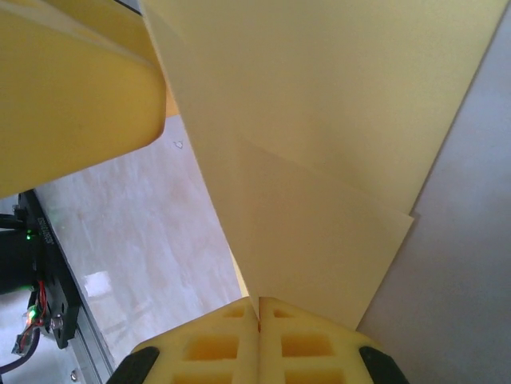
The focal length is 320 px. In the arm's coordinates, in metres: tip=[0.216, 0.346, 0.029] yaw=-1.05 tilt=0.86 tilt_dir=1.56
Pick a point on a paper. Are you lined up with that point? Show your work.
Paper: pixel (318, 106)
Where the gripper would land if lowered vertically: (296, 297)
Offset right in the picture ≈ 0.015 m
Offset up in the picture ≈ 0.060 m
Picture right, in the arm's axes = (cos(yaw), sin(yaw)) = (cos(-1.05), sin(-1.05)) = (0.498, -0.867)
Picture up, in the arm's axes = (-sin(yaw), cos(yaw)) = (0.867, 0.498)
Move = offset right × picture right + offset up × picture up = 0.015 × (0.498, -0.867) + 0.060 × (0.867, 0.498) = (0.059, 0.017) m
New position = tip + move = (0.216, 0.346) + (0.059, 0.017) = (0.275, 0.363) m
Distance to move = √(0.059² + 0.017²) = 0.061 m
Lined up (within 0.02 m)? 0.061 ≥ 0.02, so no
